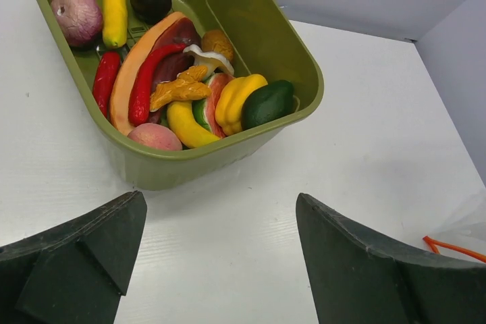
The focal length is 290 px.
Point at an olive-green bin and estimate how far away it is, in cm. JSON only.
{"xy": [271, 52], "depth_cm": 42.3}
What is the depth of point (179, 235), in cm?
39.6
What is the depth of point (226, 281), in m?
0.393
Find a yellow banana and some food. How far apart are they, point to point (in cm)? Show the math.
Yellow banana: at (114, 33), depth ≈ 40.8 cm
Food: at (150, 134), depth ≈ 33.8 cm
Difference in the image plane ≈ 16.6 cm
Depth difference = 40.8 − 33.8 = 7.0 cm
Distance = √(difference in the image plane² + depth difference²) = √(16.6² + 7.0²) = 18.0 cm
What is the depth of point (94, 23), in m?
0.399
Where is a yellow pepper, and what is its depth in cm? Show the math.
Location: (239, 88)
Edge pixels: (222, 128), (251, 74)
Size in pixels = √((251 − 222)² + (128 − 74)²) = 61 px
Physical size ≈ 8.7 cm
Distance from the camera = focal length × physical size ÷ size in pixels = 290 × 8.7 ÷ 61 = 41.4 cm
